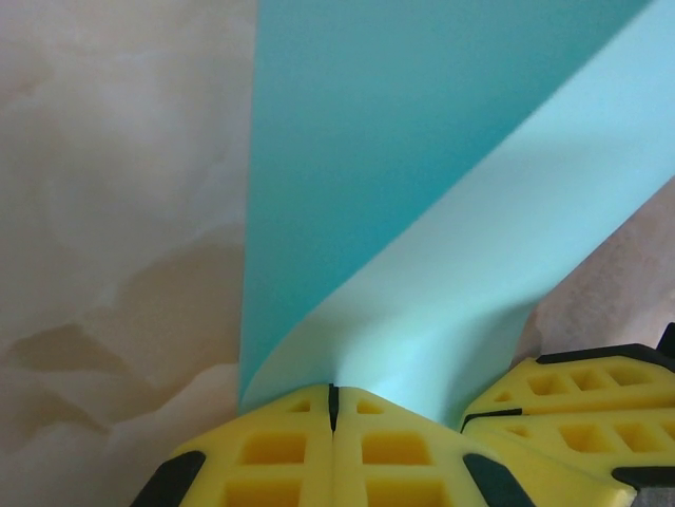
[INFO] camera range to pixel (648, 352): 13.0 cm
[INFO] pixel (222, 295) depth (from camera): 7.5 cm
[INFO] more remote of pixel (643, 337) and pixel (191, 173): Pixel (643, 337)
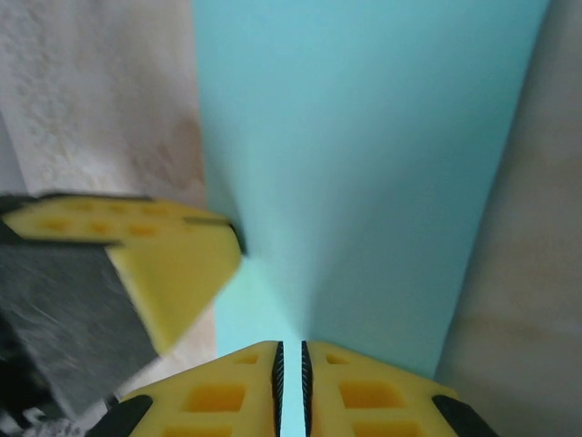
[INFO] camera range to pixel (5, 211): 10.4 cm
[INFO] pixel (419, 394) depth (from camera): 6.3 cm
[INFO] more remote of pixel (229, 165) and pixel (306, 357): Pixel (229, 165)
